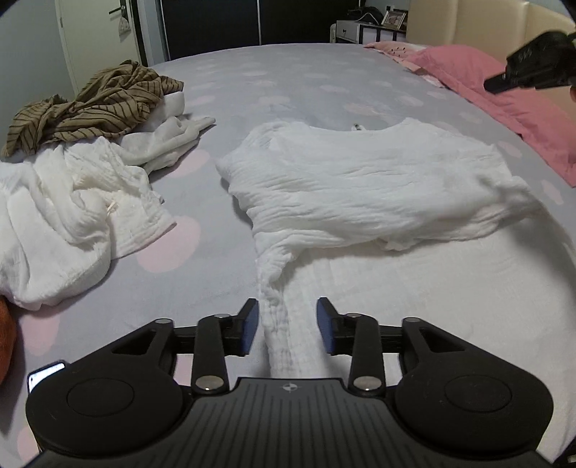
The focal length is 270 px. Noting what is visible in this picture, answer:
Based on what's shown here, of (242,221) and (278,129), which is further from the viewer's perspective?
(278,129)

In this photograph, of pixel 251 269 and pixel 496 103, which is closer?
pixel 251 269

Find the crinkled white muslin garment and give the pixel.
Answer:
(360, 180)

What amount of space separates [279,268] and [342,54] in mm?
1118

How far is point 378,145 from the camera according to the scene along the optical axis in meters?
0.372

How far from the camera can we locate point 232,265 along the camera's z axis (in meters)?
0.232

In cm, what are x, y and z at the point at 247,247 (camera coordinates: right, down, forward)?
(-3.9, 0.6, 24.7)

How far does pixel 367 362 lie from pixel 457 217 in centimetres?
23.3

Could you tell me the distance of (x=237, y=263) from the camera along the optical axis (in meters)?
0.234

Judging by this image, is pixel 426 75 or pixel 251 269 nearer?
pixel 251 269

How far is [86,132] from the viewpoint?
260 mm

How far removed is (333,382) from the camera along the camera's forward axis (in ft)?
0.201

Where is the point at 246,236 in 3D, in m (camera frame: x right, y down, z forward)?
(-0.042, -0.004, 0.255)

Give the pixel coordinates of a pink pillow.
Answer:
[504, 97]

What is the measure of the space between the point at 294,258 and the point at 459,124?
1.717 ft

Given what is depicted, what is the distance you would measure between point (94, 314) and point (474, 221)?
397mm

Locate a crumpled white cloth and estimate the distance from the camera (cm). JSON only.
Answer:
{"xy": [72, 209], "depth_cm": 20.6}

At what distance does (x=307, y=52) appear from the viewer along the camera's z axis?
0.950m

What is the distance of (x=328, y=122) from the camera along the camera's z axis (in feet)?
1.407

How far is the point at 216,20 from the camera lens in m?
1.568
